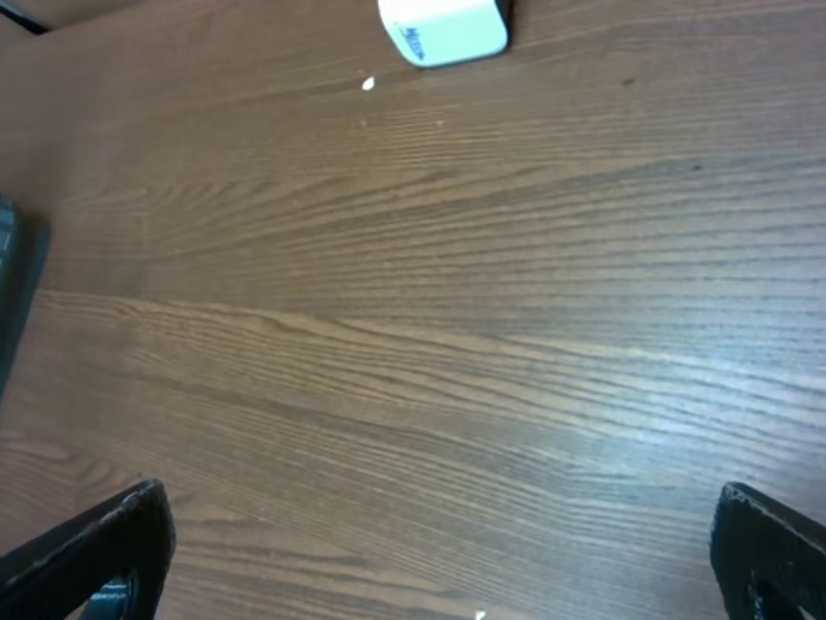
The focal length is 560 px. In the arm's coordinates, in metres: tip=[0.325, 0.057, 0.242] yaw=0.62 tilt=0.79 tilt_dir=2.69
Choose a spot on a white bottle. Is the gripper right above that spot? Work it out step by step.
White bottle: at (446, 31)
Spot straight below the gripper: (636, 468)
Offset right in the picture ≈ -0.107 m
Offset up in the picture ≈ 0.310 m
Picture right, in the arm's axes = (cos(yaw), sin(yaw)) = (cos(0.62), sin(0.62)) = (0.814, 0.581)
Picture up, in the arm's axes = (-sin(yaw), cos(yaw)) = (-0.581, 0.814)
Move = offset right * picture right + offset up * picture up = -0.107 * (0.814, 0.581) + 0.310 * (-0.581, 0.814) = (-0.267, 0.190) m
Goal = tip + move = (0.325, 0.057) + (-0.267, 0.190) = (0.058, 0.247) m
Distance to move = sqrt((-0.267)^2 + 0.190^2) = 0.328 m
Lined up (within 0.02 m)? 0.328 >= 0.02, so no
